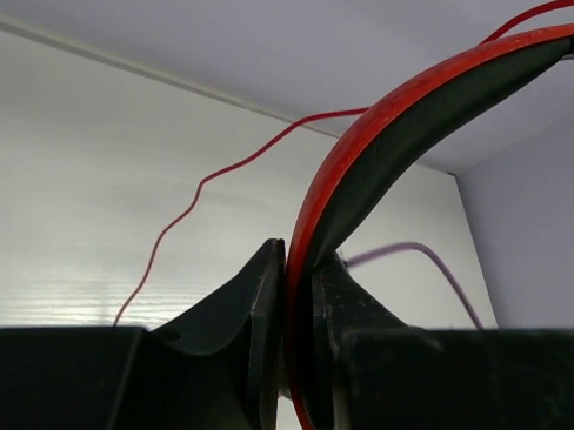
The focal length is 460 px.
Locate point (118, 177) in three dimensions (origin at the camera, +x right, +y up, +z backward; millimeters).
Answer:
(-191, 43, -534)

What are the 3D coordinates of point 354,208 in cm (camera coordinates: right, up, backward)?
(1.7, 0.2, -11.6)

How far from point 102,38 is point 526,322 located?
85.0 cm

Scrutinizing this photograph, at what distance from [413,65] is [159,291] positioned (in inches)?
18.54

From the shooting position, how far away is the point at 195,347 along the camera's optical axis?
70 mm

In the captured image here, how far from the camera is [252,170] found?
0.66 m

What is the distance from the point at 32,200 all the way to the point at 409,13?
0.49 m

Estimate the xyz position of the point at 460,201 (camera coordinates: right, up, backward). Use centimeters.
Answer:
(38.0, 3.0, -98.4)

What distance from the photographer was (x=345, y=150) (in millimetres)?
113

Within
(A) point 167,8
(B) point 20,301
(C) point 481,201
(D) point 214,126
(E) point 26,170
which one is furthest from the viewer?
(C) point 481,201

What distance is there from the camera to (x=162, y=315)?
19.86 inches

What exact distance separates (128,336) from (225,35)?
60.0 cm

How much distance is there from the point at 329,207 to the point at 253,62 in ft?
1.84

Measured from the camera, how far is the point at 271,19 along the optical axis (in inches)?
22.13

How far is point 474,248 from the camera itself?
943 millimetres

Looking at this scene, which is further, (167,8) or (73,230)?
(167,8)

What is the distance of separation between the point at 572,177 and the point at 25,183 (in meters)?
0.86

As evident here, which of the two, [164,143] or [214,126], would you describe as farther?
[214,126]

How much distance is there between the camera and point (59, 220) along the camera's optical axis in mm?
479

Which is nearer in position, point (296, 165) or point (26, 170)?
point (26, 170)

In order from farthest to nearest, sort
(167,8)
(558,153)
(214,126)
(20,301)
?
(558,153) → (214,126) → (167,8) → (20,301)

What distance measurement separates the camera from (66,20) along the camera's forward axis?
53.9cm

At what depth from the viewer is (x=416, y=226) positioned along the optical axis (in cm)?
84.9
